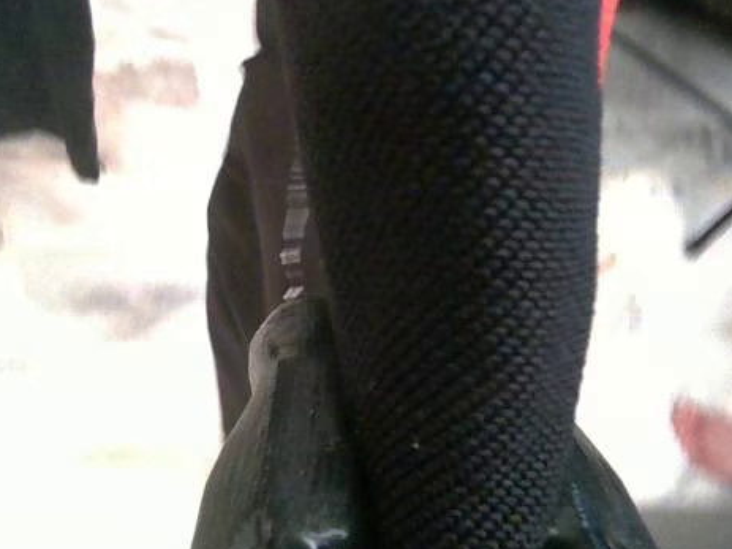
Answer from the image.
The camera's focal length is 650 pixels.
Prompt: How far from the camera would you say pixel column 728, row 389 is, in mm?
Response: Roughly 1051 millimetres.

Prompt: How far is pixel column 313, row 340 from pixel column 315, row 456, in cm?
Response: It comes to 1.5 centimetres.

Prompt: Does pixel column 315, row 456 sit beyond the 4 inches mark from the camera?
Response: no

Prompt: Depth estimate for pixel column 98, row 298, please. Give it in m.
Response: About 0.848 metres from the camera.

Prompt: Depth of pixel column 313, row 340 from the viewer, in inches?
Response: I'd say 2.8 inches.

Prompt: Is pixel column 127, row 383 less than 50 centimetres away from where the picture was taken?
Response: no

